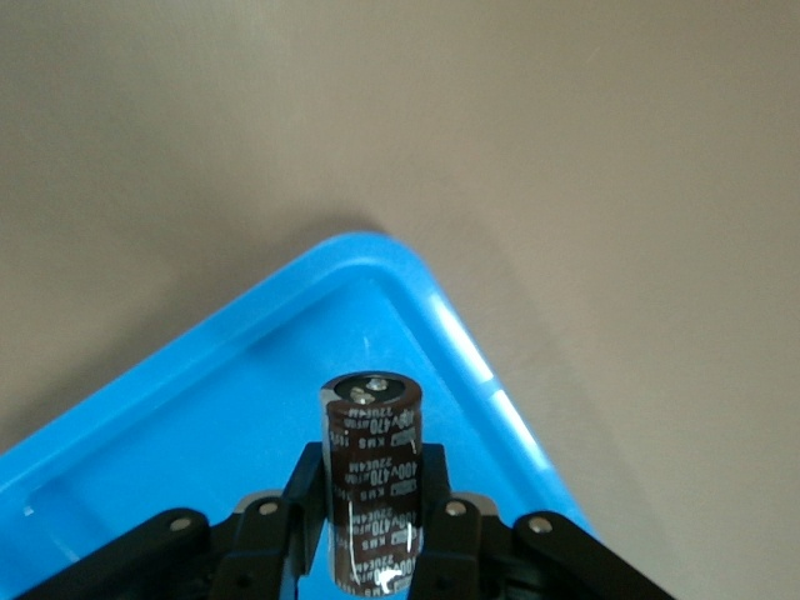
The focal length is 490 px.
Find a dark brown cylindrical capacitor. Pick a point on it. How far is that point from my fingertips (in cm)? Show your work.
Where the fingertips would meet: pixel (373, 488), depth: about 16.4 cm
Dark brown cylindrical capacitor: pixel (373, 409), depth: about 12.8 cm
Forward = object depth - fingertip depth = 12.8 - 16.4 = -3.6 cm
Right of the fingertips: about 0.2 cm
Down from the fingertips: about -3.5 cm
Distance = sqrt(forward^2 + right^2 + down^2) = sqrt((-3.6)^2 + 0.2^2 + (-3.5)^2) = 5.0 cm
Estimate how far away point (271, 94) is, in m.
0.225
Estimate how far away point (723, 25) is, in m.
0.247
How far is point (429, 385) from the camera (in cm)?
25.6
